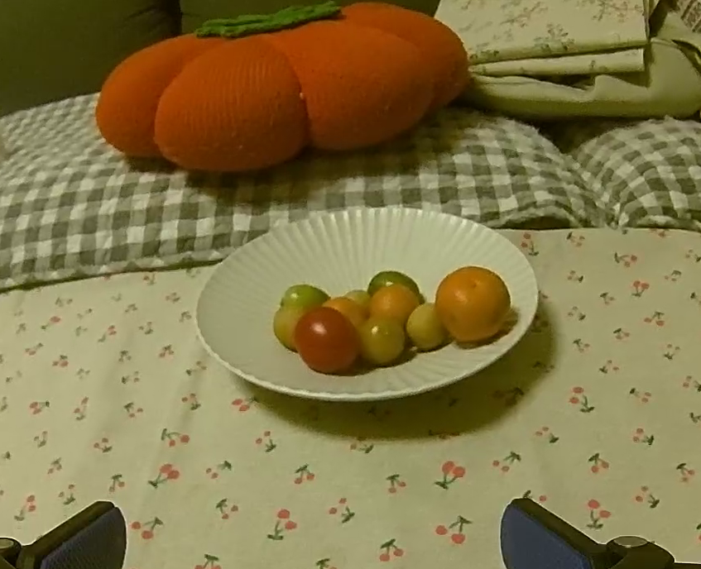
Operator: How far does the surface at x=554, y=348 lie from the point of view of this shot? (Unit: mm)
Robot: 372mm.
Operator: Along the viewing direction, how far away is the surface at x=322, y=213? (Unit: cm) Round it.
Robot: 47cm.
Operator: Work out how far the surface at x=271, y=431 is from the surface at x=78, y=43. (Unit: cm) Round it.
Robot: 87cm.
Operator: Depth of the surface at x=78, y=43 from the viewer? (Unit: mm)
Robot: 923mm.
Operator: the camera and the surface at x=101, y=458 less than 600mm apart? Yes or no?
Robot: Yes.
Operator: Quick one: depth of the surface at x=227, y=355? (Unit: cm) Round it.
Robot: 34cm.
